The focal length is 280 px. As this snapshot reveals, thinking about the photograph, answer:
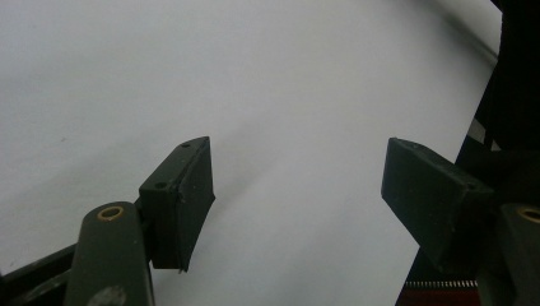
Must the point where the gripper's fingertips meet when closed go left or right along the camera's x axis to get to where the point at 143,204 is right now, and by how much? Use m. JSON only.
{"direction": "left", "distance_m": 0.041}

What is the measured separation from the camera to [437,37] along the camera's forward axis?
32.5cm

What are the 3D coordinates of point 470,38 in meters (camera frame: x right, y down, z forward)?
(0.264, -0.150, 0.361)

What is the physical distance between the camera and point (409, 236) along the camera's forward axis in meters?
0.19

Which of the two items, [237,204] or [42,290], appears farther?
[237,204]

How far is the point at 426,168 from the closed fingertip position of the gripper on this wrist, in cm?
4.7

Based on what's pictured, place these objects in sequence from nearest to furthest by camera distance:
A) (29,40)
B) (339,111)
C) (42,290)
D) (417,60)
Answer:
1. (42,290)
2. (29,40)
3. (339,111)
4. (417,60)

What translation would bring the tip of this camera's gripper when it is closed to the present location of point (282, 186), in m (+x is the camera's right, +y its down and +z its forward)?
(-0.003, 0.018, 0.054)

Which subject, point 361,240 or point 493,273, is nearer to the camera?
point 493,273

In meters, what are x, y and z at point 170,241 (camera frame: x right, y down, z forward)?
(-0.026, 0.023, 0.070)

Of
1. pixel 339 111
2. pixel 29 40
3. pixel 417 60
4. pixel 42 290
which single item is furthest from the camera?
pixel 417 60

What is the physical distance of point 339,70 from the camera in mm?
229

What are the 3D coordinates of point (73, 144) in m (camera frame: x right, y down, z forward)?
(-0.093, -0.004, 0.129)

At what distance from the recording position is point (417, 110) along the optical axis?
252mm

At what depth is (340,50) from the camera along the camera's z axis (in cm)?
24.0

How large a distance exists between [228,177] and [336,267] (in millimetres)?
81

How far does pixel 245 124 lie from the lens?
6.76 inches

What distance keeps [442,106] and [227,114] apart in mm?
224

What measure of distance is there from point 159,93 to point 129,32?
0.04 metres

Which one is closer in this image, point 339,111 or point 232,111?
point 232,111

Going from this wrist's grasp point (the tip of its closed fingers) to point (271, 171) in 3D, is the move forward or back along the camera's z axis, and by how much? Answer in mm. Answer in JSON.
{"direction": "forward", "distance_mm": 55}

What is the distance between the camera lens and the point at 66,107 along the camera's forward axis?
13.4cm

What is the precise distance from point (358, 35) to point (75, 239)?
0.27 m

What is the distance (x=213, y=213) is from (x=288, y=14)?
0.18 metres

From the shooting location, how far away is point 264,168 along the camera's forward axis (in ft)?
0.54

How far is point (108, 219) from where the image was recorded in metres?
0.07

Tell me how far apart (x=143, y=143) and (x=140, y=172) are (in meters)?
0.02
